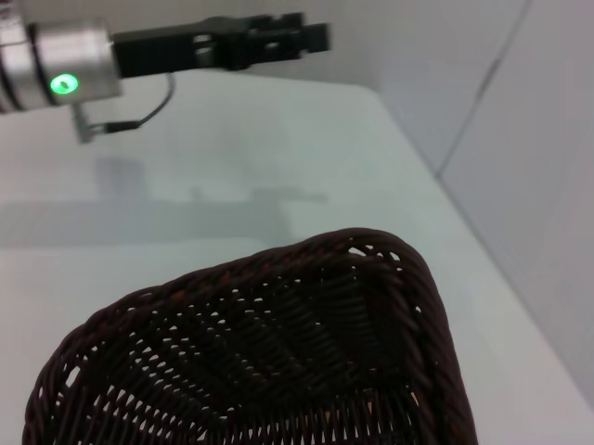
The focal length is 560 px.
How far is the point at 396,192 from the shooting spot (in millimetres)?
663

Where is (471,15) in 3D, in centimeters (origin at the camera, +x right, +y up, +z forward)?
(19.0, 23.5, 63.9)

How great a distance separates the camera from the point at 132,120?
24.46 inches

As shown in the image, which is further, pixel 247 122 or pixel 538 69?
pixel 247 122

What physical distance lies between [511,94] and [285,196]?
0.26m

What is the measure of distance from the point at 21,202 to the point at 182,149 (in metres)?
0.18

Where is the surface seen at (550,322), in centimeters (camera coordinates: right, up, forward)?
(23.4, -9.3, 53.6)

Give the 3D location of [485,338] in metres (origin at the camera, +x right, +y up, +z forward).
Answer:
(0.168, -0.106, 0.521)

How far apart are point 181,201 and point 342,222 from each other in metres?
0.17

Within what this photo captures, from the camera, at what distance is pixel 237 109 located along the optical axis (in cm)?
70.7

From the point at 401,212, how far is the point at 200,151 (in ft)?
0.77

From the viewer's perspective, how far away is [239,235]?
1.772 ft

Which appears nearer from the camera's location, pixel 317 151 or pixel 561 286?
pixel 561 286

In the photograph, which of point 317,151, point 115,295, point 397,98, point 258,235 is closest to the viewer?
point 115,295

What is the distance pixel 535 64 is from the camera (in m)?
0.55

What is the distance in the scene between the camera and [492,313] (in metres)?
0.55

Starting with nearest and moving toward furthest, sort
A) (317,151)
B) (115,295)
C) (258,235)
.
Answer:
(115,295)
(258,235)
(317,151)

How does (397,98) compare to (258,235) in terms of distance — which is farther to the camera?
(397,98)

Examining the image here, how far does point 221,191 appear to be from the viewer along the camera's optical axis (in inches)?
22.93

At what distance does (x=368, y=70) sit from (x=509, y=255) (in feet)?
1.29

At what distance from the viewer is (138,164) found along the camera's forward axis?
1.904ft

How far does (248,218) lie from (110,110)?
0.22 meters

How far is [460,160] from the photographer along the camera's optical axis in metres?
0.67
